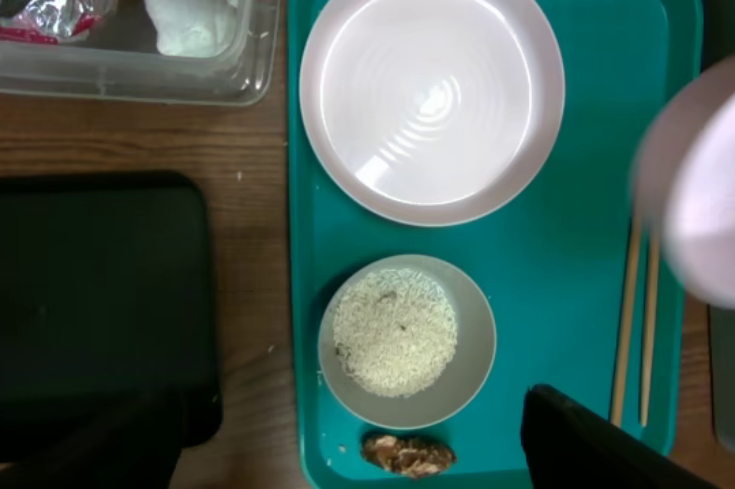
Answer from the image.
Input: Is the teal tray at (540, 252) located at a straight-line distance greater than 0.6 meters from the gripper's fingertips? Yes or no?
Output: No.
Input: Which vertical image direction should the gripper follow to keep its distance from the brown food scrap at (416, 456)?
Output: Up.
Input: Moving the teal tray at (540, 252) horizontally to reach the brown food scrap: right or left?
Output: Left.
